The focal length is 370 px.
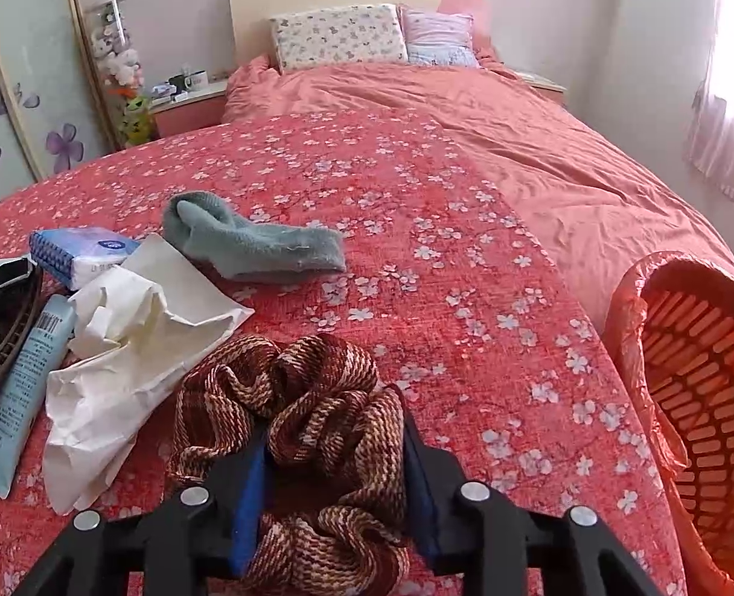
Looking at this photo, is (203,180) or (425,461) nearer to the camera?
(425,461)

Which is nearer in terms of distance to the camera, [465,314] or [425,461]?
[425,461]

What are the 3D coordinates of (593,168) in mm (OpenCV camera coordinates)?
(664, -393, 899)

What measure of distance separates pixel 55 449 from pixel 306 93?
1.47m

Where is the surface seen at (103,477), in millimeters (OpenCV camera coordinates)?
(-91, 61, 94)

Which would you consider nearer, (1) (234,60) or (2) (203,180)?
(2) (203,180)

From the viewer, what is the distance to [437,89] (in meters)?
1.35

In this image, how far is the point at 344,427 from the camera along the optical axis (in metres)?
0.10

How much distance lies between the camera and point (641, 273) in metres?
0.20

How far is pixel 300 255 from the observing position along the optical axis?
157mm

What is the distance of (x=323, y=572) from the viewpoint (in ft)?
0.23

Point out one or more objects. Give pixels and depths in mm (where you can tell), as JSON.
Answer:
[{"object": "pale blue tube", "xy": [23, 391], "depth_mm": 109}, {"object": "brown plaid scrunchie", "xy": [301, 421], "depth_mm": 100}, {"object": "tissue pack", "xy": [84, 250], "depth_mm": 139}, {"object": "brown hair clip", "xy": [5, 349]}, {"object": "crumpled tissue", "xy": [125, 349], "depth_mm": 104}, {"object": "grey sock", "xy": [253, 240], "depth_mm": 153}]

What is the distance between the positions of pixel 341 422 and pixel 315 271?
84 millimetres

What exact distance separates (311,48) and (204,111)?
0.60m

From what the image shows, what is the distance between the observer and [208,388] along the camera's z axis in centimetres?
10.3

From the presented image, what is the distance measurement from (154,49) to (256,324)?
2220mm

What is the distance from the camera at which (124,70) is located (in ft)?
4.51

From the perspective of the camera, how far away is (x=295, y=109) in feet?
3.67
